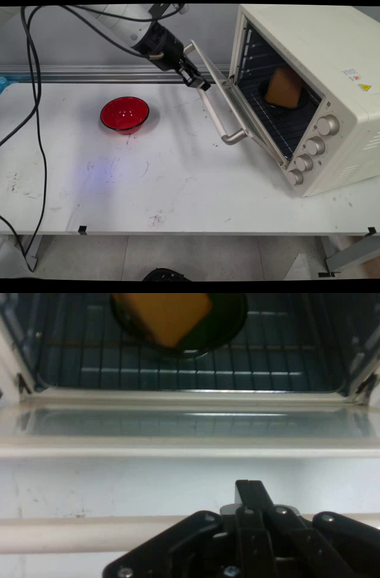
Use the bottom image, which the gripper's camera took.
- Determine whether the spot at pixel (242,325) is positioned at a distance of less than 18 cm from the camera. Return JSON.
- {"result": false}
